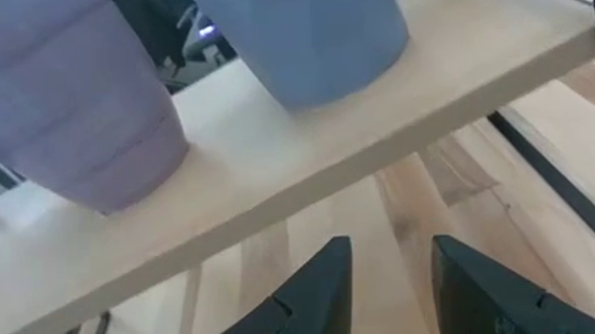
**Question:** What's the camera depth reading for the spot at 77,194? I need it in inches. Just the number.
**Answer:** 9.0

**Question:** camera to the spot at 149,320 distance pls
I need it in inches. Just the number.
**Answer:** 16.7

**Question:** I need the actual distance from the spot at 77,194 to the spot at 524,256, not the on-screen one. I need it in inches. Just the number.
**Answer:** 9.6

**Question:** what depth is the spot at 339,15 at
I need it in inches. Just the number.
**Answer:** 7.4

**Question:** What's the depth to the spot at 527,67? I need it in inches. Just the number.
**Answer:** 6.2

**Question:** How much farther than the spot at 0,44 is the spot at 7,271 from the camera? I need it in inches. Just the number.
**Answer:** 2.8

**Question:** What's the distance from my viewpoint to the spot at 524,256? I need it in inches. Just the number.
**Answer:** 10.5

